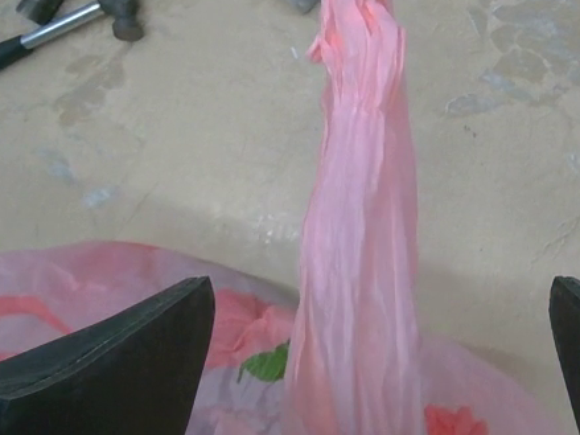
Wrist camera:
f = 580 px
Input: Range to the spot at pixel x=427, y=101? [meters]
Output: Around 0.333 m.
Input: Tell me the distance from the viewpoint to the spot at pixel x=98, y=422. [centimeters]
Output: Around 9.7 cm.
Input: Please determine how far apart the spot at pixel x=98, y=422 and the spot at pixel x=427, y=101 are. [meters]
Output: Around 0.280 m.
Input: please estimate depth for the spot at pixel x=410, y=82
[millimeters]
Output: Around 338 mm.
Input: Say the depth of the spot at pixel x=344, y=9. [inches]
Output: Around 5.9 in.
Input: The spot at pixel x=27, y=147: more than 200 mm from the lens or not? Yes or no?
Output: Yes.
